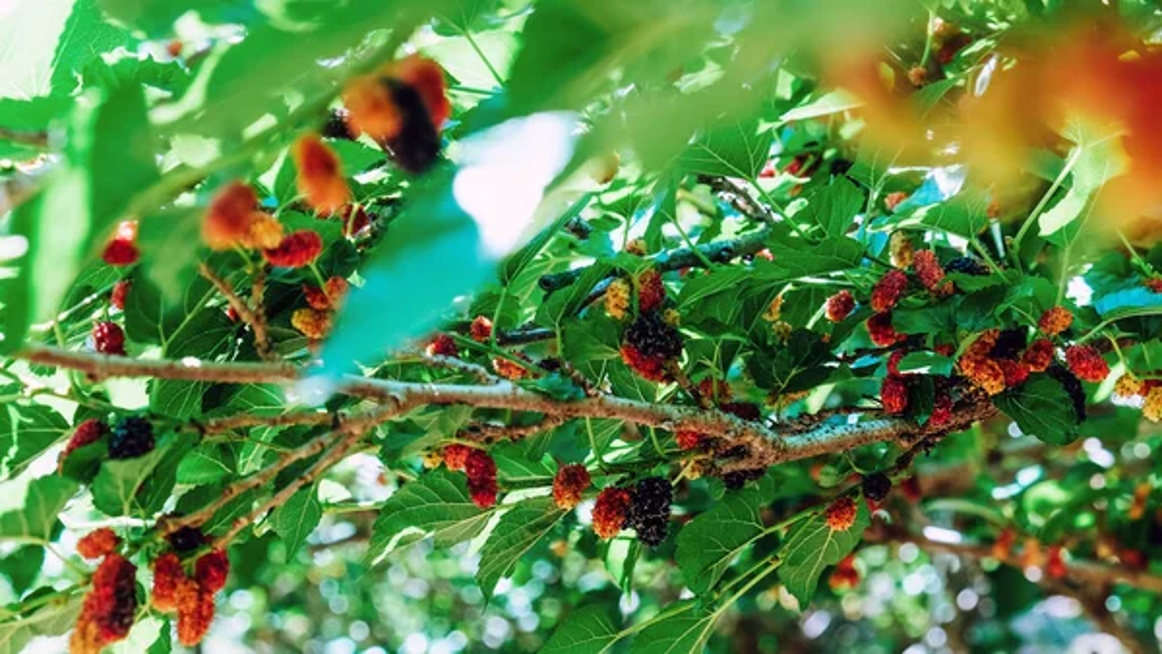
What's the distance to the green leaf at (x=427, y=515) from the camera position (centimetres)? roughly 78.8 cm
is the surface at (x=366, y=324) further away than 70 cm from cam no
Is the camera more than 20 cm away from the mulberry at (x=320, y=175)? yes
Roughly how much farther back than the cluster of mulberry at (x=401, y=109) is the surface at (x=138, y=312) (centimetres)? roughly 19.9 cm
